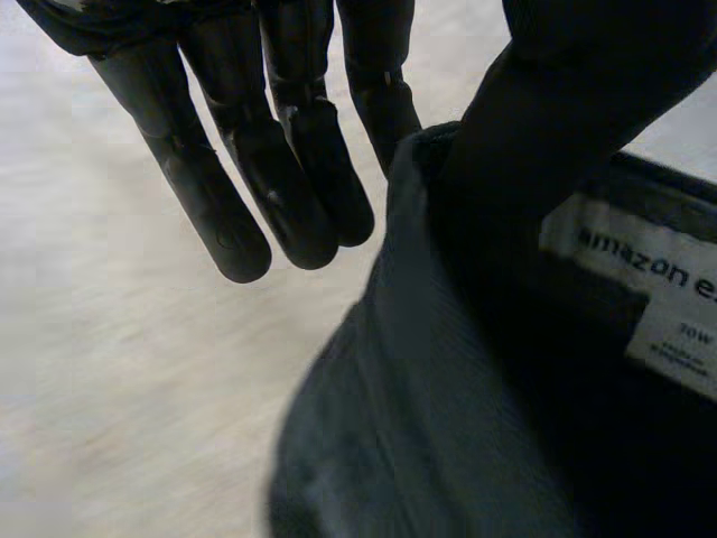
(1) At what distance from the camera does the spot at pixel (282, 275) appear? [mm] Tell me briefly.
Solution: Depth: 655 millimeters.
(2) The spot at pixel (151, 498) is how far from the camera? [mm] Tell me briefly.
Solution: Close to 543 millimeters.
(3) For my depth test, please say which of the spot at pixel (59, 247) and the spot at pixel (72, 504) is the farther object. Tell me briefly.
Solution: My answer is the spot at pixel (59, 247).
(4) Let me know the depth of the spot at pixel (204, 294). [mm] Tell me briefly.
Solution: Its depth is about 626 millimeters.
